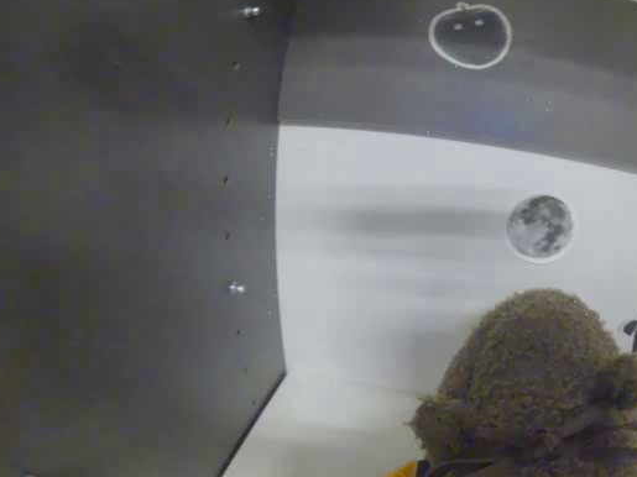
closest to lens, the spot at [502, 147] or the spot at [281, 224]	The spot at [502, 147]
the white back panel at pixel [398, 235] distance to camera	23 centimetres
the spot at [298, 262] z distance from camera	26 centimetres
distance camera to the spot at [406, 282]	24 centimetres
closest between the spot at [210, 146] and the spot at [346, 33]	The spot at [210, 146]
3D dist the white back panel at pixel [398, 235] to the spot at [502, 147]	8 centimetres
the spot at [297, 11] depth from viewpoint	21 centimetres
